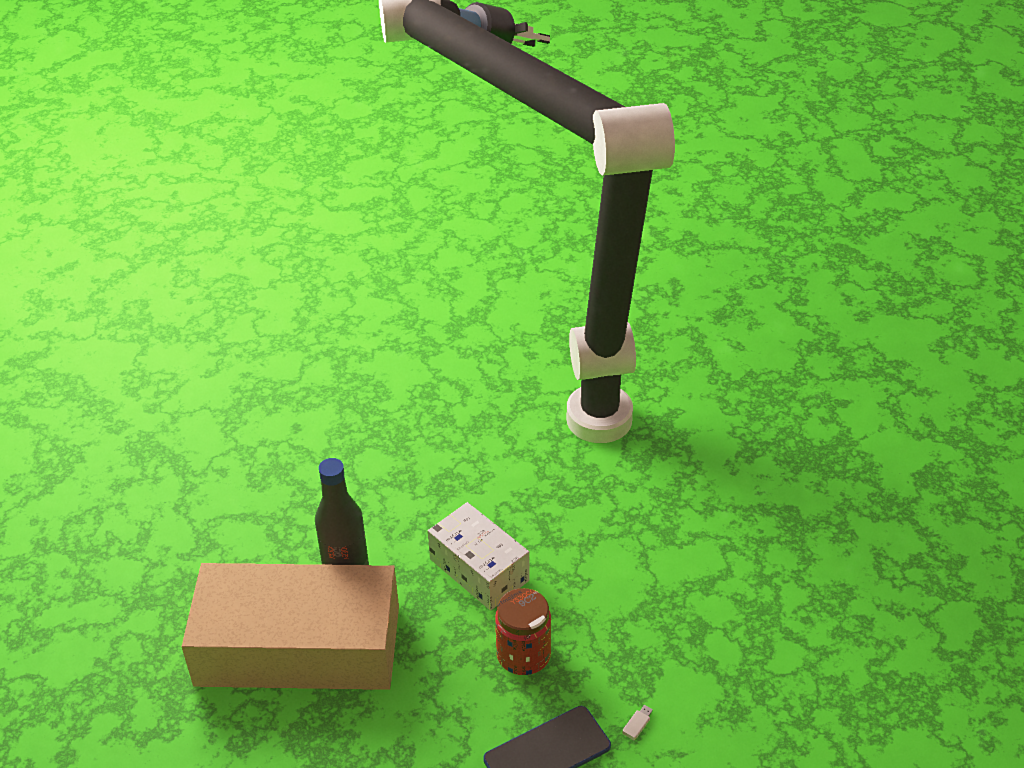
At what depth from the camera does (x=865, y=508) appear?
6.421ft

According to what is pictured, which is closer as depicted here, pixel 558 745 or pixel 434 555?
pixel 558 745

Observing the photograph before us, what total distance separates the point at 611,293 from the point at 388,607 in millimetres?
488

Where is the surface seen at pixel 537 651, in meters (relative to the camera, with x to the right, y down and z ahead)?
(0.031, 0.327, 1.734)

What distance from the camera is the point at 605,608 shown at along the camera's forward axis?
1841mm

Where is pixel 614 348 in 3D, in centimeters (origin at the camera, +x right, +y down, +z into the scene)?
(14.0, -4.8, 193.6)

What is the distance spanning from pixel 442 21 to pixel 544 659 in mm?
836

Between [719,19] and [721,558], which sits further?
[719,19]

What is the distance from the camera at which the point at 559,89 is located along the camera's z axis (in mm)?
1685

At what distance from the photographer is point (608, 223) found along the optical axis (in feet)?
5.633

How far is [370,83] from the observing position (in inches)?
108.18

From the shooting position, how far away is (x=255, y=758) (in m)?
1.689

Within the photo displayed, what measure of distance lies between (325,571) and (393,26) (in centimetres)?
74.0

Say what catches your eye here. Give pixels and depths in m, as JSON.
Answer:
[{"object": "box", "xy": [479, 555], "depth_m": 1.828}, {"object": "phone", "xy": [553, 744], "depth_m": 1.688}]

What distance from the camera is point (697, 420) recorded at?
2.083m

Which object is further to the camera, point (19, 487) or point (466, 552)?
point (19, 487)

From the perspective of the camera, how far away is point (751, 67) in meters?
2.771

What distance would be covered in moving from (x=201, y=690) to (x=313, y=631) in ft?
0.560
